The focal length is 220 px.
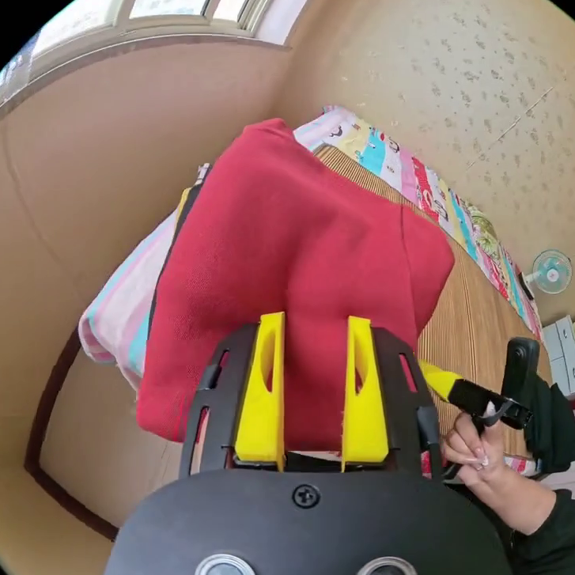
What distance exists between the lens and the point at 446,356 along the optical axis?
0.498 m

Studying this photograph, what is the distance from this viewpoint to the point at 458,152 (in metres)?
1.231

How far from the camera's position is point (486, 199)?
4.351ft

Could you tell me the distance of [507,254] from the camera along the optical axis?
57.74 inches

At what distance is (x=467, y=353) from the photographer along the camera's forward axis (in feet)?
1.774

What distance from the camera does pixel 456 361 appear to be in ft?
1.643

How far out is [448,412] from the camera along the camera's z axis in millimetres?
397

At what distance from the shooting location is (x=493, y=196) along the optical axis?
4.182 feet

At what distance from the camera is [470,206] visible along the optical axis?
140.2 centimetres
